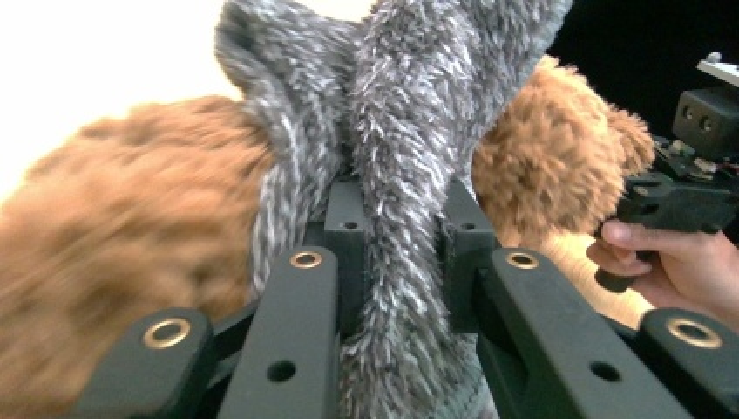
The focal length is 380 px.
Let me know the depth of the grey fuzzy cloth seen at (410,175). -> Close to 9.1 centimetres.
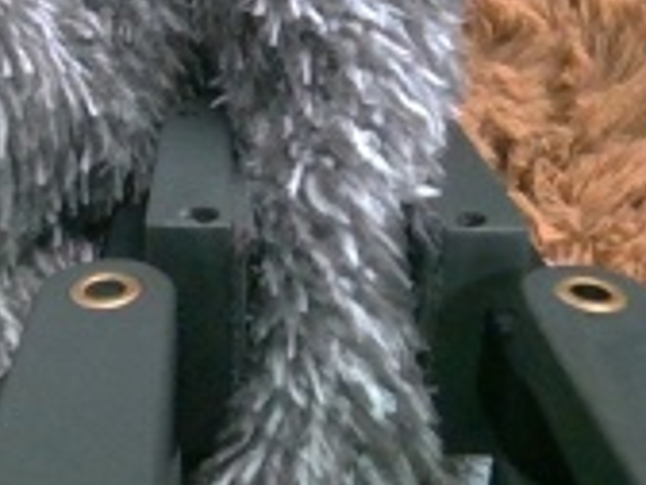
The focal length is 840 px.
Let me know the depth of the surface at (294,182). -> Close to 8.4 centimetres.
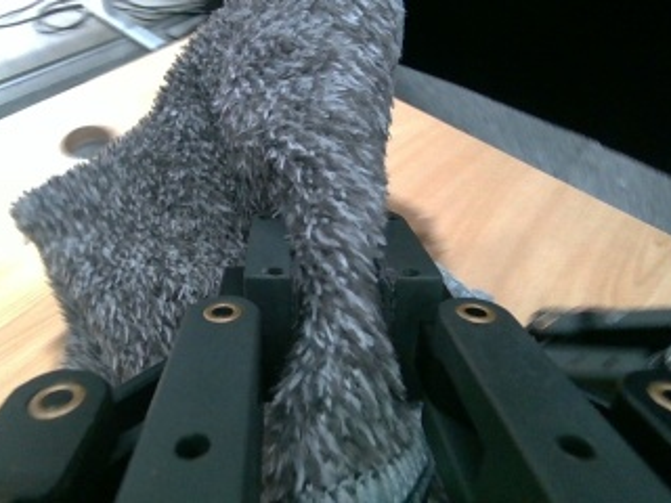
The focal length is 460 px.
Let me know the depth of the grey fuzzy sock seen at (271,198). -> Close to 10.2 centimetres.
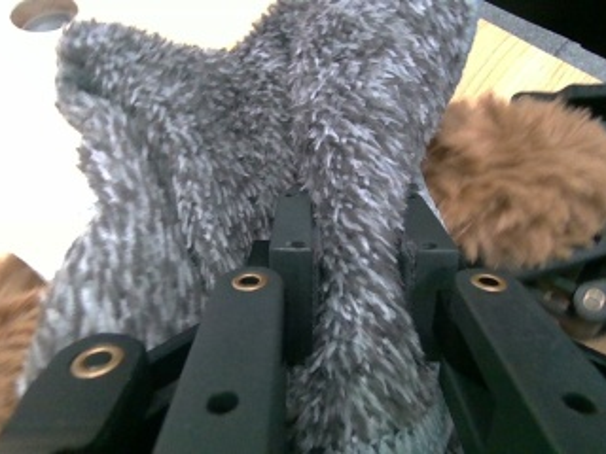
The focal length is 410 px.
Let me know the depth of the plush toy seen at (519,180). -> Close to 11.8 centimetres.
